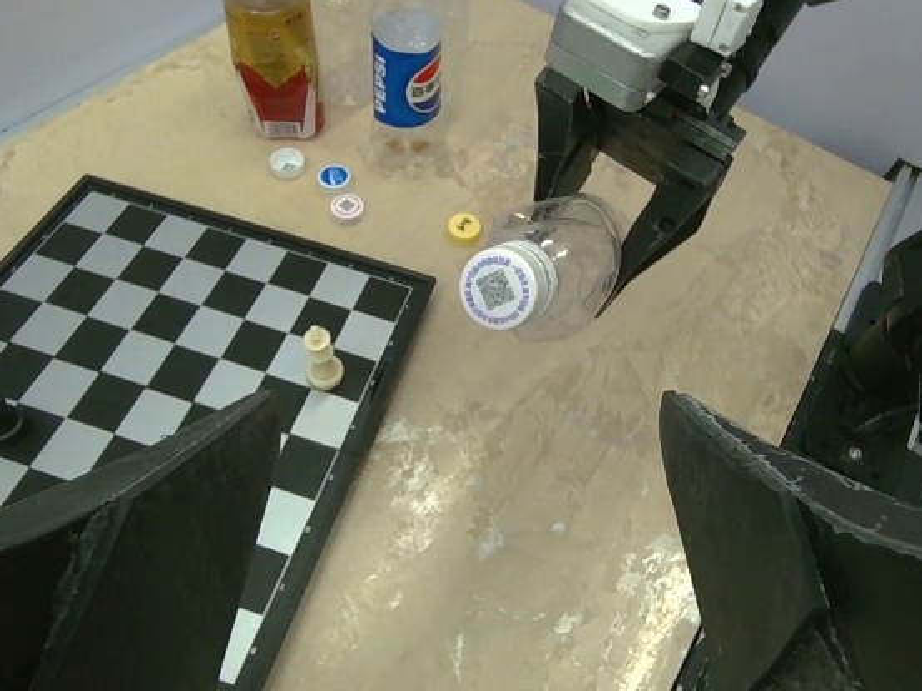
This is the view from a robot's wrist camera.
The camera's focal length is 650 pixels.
[INFO] the white cap @ (513,293)_width: 35mm
[INFO] the white cap @ (513,293) observed depth: 224mm
[INFO] nearer the camera, the blue-labelled bottle @ (406,50) or the red label @ (278,102): the blue-labelled bottle
[INFO] Distance (the white cap @ (513,293), the red label @ (278,102)): 452mm
